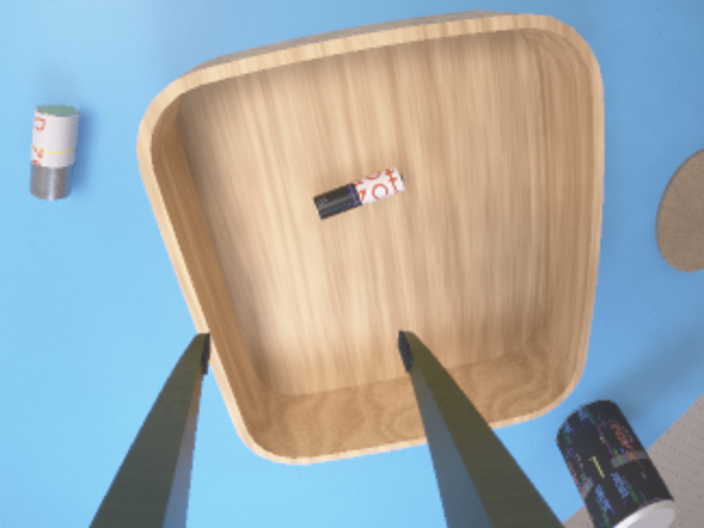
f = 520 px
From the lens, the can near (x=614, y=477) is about 341 mm away.
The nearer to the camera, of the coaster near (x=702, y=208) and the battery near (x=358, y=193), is the battery.
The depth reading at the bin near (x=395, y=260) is 322 mm.
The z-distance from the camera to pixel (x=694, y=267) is 353 mm.
